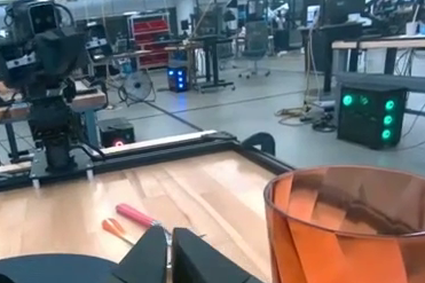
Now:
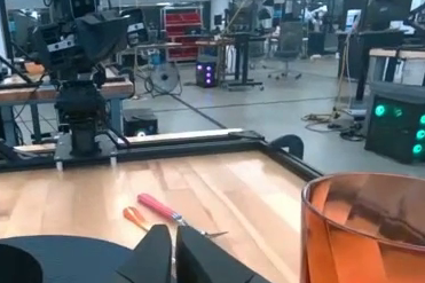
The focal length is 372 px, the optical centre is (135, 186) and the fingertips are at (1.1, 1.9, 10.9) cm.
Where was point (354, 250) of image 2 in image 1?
[315, 244]
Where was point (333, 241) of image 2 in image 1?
[296, 236]
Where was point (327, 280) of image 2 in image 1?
[293, 275]
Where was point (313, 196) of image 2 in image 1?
[275, 194]
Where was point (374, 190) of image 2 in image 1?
[334, 182]
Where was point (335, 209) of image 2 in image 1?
[299, 204]
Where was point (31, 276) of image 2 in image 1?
out of view
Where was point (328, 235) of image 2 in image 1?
[290, 231]
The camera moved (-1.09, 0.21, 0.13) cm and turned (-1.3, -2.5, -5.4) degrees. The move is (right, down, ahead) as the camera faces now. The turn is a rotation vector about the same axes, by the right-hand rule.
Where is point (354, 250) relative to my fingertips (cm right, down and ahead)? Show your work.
In image 1: (315, 244)
Lens distortion: small
Corrected for the turn = (315, 244) rotated by (1.3, 2.5, 5.4) degrees = (329, 254)
Disparity in x = 329 − 354 = -25 px
Pixels from centre = 329 − 135 = 194 px
Depth = (focal length × move right − pixels from centre × move ahead) ÷ disparity = (372 × (-1.09) − 194 × 0.13) ÷ (-25) = (-405.48 − 25.22) ÷ (-25) = -430.7 ÷ (-25) = 17.2 cm
Right of the camera = (x − centre x) × depth ÷ focal length = (354 − 135) × 17.2 ÷ 372 = 10.1 cm
Down from the camera = (y − centre y) × depth ÷ focal length = (250 − 186) × 17.2 ÷ 372 = 3.0 cm
Offset = (right, down, depth) − fingertips = (10.1, 3.0, 17.2) − (1.1, 1.9, 10.9) = (9.0, 1.1, 6.3) cm
Is that point where the fingertips would close? no
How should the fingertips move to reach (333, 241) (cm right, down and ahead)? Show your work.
In image 1: (296, 236)
Lens distortion: small
Corrected for the turn = (296, 236) rotated by (1.3, 2.5, 5.4) degrees = (310, 244)
Disparity in x = 310 − 333 = -23 px
Pixels from centre = 310 − 135 = 175 px
Depth = (focal length × move right − pixels from centre × move ahead) ÷ disparity = (372 × (-1.09) − 175 × 0.13) ÷ (-23) = (-405.48 − 22.75) ÷ (-23) = -428.23 ÷ (-23) = 18.6 cm
Right of the camera = (x − centre x) × depth ÷ focal length = (333 − 135) × 18.6 ÷ 372 = 9.9 cm
Down from the camera = (y − centre y) × depth ÷ focal length = (241 − 186) × 18.6 ÷ 372 = 2.8 cm
Offset = (right, down, depth) − fingertips = (9.9, 2.8, 18.6) − (1.1, 1.9, 10.9) = (8.8, 0.9, 7.7) cm
Is that point where the fingertips would close? no
